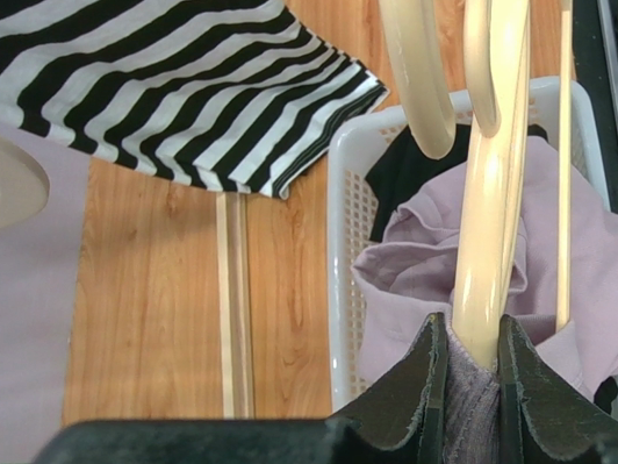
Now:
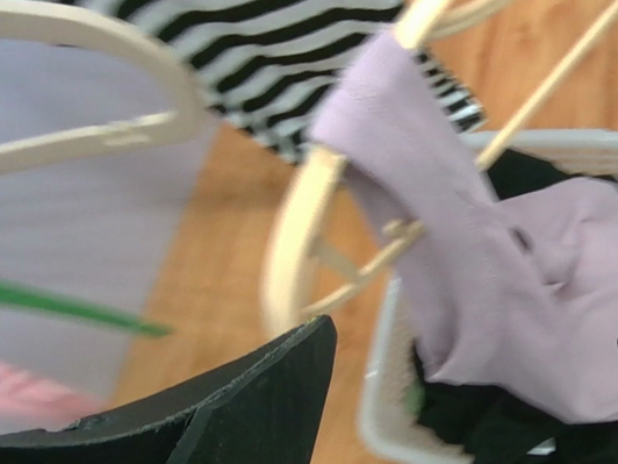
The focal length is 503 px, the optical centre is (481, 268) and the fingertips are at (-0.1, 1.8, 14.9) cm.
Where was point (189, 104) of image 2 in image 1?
[18, 174]
